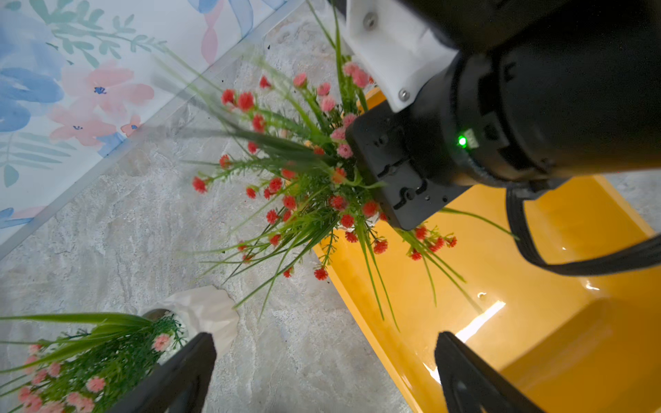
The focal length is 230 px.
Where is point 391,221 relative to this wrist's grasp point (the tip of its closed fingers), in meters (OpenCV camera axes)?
(0.039, -0.044, 0.043)

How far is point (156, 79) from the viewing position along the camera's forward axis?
0.353m

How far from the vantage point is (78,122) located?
0.332 metres

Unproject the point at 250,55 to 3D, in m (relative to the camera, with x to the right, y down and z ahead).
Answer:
(-0.119, -0.229, 0.364)

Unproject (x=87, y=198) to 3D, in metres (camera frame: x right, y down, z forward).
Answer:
(-0.383, -0.018, 0.372)

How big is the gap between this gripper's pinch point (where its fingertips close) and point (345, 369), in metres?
0.229

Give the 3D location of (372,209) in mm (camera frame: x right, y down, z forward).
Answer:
(30, -1, 147)

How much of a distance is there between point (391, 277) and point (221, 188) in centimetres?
26.3

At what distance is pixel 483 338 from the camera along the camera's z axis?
0.859 ft

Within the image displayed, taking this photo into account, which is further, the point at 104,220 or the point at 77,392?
the point at 104,220

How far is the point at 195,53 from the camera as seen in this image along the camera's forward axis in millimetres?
360

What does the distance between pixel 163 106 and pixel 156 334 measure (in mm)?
333

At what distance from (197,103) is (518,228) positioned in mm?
427

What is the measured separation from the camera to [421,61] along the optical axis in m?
0.117

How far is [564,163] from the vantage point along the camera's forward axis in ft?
0.224

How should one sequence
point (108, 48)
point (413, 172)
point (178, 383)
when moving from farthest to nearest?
point (108, 48) > point (413, 172) > point (178, 383)

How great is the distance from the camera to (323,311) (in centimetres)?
29.5

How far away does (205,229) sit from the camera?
1.096ft

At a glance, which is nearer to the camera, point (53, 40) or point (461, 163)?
point (461, 163)

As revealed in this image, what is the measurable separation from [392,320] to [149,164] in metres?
0.414

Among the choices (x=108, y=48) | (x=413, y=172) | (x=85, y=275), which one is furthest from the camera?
(x=85, y=275)

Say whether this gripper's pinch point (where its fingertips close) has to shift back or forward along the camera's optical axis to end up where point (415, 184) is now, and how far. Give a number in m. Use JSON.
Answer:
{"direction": "forward", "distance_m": 0.036}

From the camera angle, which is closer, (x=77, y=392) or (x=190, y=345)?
(x=190, y=345)

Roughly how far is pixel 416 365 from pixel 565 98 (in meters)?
0.290

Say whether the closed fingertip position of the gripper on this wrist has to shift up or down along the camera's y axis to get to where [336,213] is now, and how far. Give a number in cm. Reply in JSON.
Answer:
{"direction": "up", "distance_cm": 4.8}

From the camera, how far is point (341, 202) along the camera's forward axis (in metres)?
0.148

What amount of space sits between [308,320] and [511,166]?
0.274 metres
